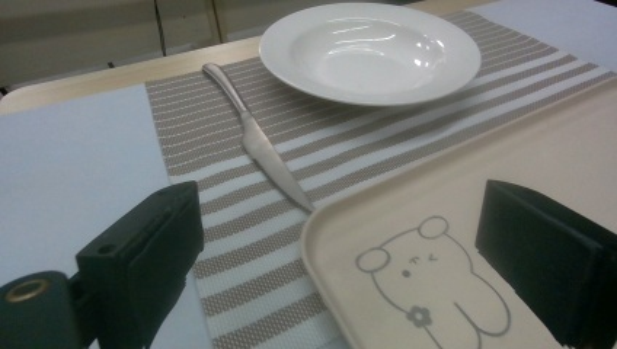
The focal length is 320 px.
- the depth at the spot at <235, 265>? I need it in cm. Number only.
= 18.5
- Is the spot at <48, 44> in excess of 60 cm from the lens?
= yes
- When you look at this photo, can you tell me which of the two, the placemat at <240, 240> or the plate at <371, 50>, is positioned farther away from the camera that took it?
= plate
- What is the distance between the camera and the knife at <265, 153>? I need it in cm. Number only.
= 24.6
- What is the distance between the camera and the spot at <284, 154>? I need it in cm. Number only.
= 25.0
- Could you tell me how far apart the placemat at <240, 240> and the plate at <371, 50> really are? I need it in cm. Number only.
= 26.7
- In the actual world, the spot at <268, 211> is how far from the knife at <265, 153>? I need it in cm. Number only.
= 5.4
